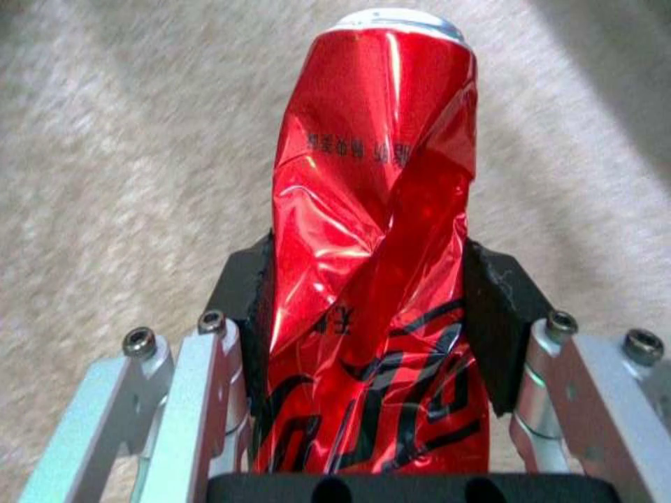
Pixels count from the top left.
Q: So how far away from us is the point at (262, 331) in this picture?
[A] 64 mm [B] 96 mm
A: B
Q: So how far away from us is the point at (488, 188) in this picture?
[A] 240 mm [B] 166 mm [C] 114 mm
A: A
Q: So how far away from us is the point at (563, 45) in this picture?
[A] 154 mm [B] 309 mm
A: B
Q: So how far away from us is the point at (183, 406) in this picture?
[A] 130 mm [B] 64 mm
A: B
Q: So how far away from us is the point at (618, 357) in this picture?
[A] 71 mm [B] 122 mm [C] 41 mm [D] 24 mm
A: A
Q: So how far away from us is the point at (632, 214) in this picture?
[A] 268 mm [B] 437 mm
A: A
